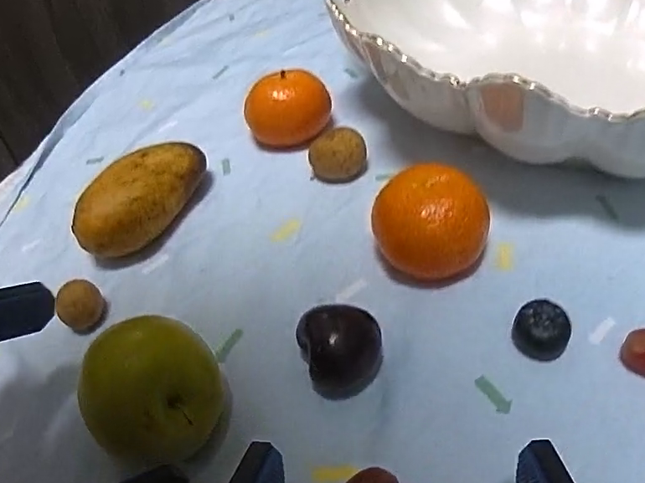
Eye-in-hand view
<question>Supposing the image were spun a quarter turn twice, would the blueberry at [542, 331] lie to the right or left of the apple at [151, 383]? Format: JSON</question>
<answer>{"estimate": "left"}</answer>
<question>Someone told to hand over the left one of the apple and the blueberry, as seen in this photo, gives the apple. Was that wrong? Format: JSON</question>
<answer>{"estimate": "no"}</answer>
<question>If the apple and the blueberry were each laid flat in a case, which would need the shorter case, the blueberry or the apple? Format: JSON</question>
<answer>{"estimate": "the blueberry"}</answer>
